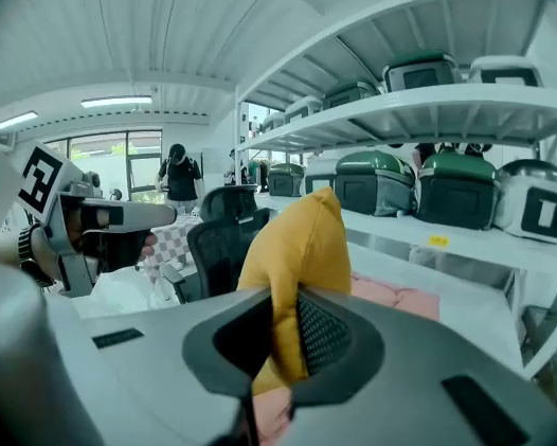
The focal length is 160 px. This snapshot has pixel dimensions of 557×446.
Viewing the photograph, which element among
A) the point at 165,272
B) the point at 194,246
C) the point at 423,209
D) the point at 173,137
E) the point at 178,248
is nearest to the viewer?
the point at 423,209

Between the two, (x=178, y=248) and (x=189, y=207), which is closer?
(x=178, y=248)

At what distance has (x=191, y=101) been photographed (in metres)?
2.926

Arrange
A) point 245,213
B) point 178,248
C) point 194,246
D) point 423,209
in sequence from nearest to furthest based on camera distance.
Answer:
point 423,209, point 194,246, point 245,213, point 178,248

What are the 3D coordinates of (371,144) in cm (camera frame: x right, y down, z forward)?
(64.7, -54.5, 93.8)

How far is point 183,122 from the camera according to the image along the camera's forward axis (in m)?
3.636

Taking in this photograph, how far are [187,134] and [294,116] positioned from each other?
4.304 metres

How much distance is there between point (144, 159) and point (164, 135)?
90.2 cm

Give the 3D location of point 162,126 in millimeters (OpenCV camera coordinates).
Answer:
(-3198, -2517, 3418)

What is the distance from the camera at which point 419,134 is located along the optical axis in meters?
0.634

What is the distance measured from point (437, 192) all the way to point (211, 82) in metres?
3.382

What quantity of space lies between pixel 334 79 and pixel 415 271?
55.70 inches

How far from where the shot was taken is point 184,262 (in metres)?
2.088

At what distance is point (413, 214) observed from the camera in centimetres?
50.8

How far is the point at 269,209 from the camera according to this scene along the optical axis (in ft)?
3.294

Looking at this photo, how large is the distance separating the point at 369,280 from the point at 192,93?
13.865ft

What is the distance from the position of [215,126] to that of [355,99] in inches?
180.86

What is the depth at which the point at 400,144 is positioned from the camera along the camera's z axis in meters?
0.793

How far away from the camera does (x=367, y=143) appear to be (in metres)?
0.950

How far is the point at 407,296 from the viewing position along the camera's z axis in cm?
38.5

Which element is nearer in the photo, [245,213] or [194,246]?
[194,246]

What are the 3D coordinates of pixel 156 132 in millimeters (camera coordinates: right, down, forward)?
(-3491, -2428, 3540)

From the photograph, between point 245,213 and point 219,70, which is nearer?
point 245,213
